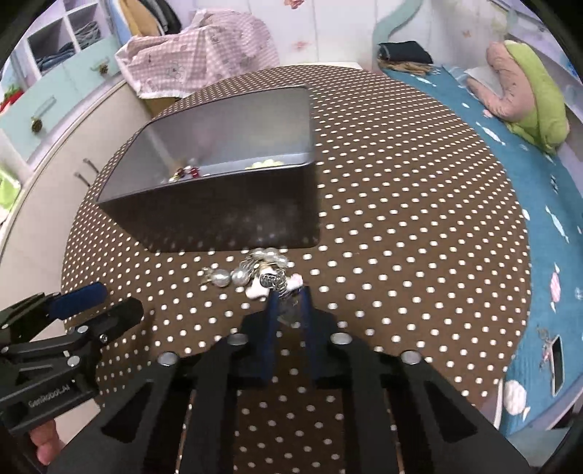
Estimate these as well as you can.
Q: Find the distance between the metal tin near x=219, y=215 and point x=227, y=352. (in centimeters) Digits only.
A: 7.5
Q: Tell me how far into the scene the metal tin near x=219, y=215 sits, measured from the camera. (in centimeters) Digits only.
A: 12.0
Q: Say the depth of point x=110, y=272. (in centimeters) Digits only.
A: 16.3
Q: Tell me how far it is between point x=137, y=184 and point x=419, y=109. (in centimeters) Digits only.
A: 32.8
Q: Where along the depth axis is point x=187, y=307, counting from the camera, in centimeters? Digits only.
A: 13.8
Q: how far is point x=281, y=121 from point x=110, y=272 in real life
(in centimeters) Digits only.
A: 20.4
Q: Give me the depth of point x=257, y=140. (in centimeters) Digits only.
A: 18.0
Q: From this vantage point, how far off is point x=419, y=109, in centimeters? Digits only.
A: 21.9
